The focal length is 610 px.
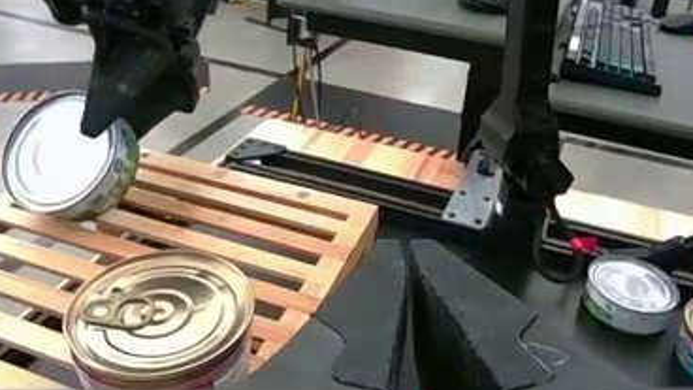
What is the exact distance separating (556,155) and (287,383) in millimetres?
604

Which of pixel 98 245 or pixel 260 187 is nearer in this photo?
pixel 98 245

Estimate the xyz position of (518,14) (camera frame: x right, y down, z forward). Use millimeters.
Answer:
(159, -167, 551)

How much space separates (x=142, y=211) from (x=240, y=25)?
144.16 inches

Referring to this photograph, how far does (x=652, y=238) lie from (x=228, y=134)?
2193 millimetres

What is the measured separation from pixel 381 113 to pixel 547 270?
2237 mm

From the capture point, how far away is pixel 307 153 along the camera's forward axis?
83.5 cm

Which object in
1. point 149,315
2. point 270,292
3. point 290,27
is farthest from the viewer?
point 290,27

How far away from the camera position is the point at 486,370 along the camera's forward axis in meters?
0.064

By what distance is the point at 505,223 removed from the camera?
68.1 cm

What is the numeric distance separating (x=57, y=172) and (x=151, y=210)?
0.067 m

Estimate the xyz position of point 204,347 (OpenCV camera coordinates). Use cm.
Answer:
(-6.2, 6.6, 27.0)

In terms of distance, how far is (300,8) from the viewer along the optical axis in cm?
105.0

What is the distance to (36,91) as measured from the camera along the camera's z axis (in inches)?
114.92

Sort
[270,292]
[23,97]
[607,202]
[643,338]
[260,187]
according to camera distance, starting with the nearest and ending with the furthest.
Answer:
[270,292], [260,187], [643,338], [607,202], [23,97]

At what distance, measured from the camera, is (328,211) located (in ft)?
1.464

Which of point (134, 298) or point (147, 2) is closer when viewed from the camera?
point (134, 298)

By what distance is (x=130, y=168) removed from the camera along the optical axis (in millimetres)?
424

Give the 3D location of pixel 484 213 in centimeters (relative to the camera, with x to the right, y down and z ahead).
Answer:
(15.7, 2.1, 69.3)

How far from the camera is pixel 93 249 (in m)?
0.389

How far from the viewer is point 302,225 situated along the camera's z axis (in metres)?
0.430

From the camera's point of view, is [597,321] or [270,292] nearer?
[270,292]

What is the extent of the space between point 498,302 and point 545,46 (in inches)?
21.23
